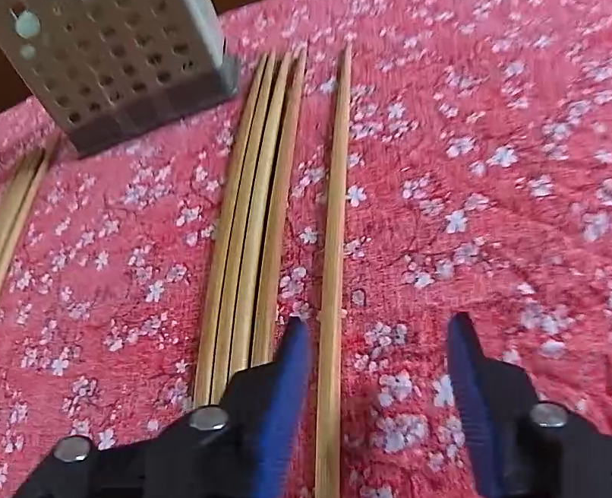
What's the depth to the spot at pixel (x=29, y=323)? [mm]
That's 225 millimetres.
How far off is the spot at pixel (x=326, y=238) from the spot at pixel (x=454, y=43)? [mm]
About 160 millimetres, straight-line.
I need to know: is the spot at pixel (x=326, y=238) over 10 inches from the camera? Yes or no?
no
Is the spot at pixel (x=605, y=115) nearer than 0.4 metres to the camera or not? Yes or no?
yes
